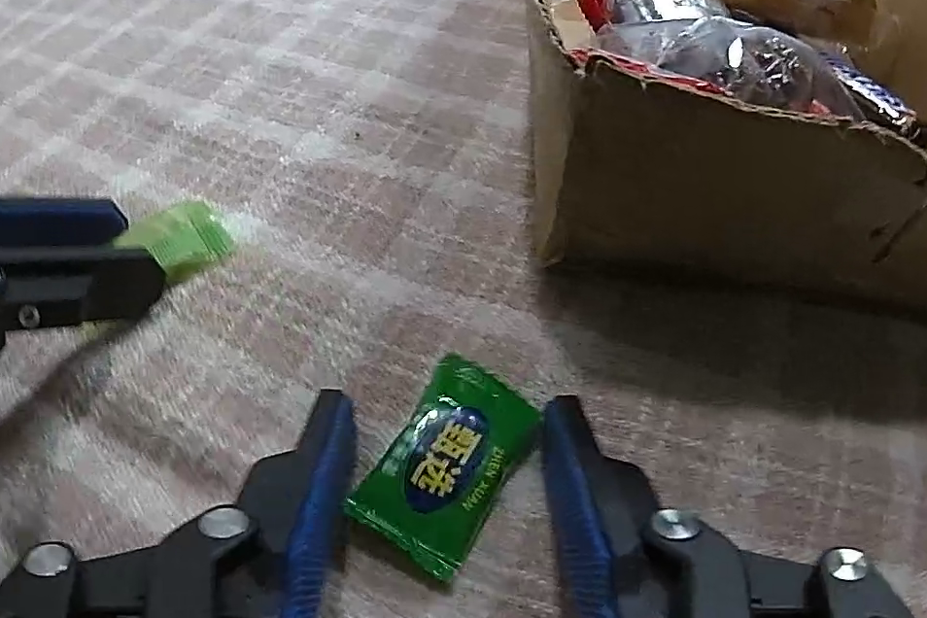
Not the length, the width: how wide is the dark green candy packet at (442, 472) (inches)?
I'd put it at 0.9 in.
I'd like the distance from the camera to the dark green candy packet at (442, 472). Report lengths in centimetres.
10.8 cm from the camera.
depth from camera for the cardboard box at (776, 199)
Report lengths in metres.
It's 0.107 m away.
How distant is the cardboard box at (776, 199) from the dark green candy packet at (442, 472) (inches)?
I get 3.3 in.
